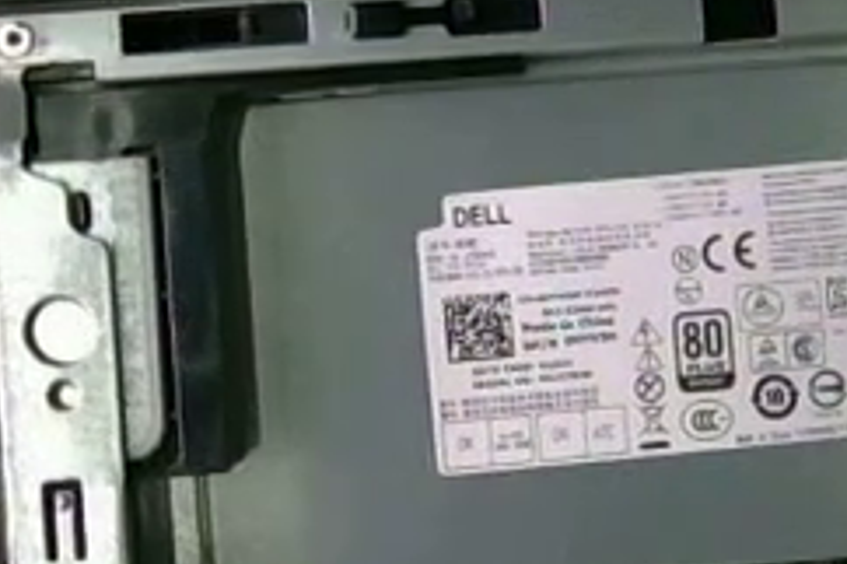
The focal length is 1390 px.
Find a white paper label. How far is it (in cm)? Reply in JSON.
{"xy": [687, 313], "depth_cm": 21.3}
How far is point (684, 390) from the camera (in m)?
0.213
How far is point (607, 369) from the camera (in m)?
0.213
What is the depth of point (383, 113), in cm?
21.1
